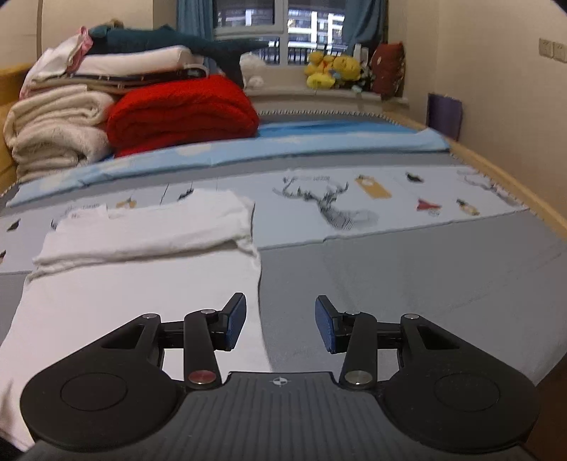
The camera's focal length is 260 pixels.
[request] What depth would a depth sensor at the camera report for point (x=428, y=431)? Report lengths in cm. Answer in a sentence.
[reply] Point (x=428, y=431) appears at a camera distance of 3.6 cm.
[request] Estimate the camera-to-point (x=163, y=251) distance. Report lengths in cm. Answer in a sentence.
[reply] Point (x=163, y=251) lies at roughly 40.8 cm from the camera.
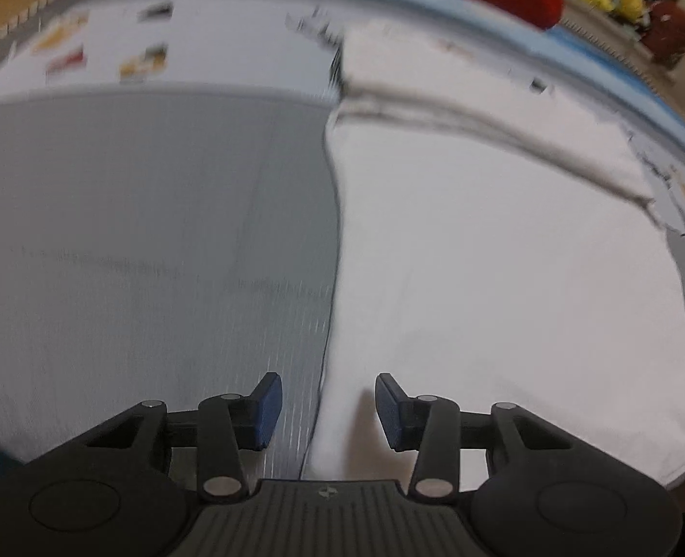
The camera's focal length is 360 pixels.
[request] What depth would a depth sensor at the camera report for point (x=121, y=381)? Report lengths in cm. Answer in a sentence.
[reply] Point (x=121, y=381) appears at a camera distance of 16.7 cm.
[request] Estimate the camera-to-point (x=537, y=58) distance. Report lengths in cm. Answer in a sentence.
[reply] Point (x=537, y=58) lies at roughly 56.0 cm from the camera.
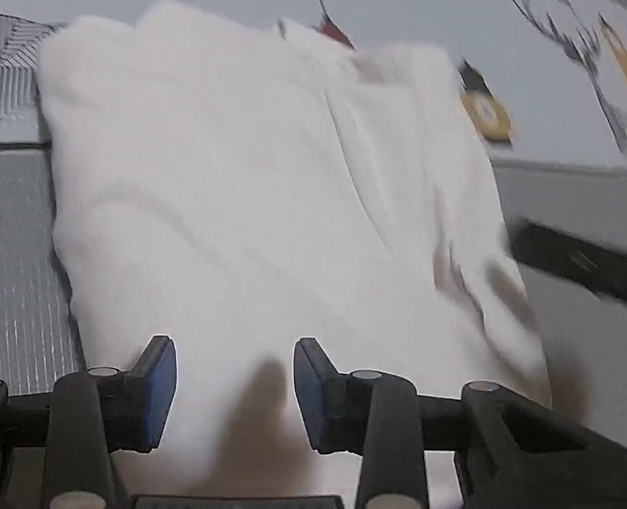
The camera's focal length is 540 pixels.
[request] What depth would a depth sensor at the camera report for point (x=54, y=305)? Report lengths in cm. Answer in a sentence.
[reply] Point (x=54, y=305) appears at a camera distance of 21.0 cm.
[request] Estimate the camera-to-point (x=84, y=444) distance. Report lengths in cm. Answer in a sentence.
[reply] Point (x=84, y=444) lies at roughly 7.3 cm from the camera.
